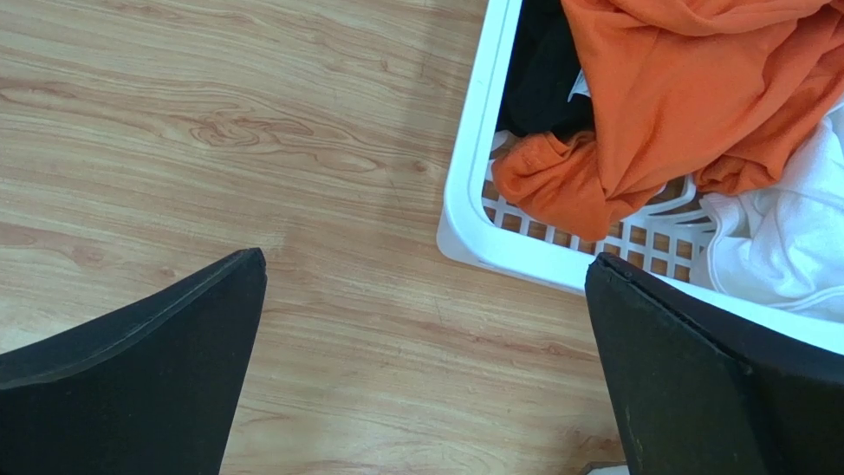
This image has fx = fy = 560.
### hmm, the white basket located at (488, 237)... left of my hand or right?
right

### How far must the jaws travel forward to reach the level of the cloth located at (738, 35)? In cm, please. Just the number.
16.4

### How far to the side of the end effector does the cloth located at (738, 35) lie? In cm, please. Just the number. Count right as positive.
16.2

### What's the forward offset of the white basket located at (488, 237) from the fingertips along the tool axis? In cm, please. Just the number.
6.3

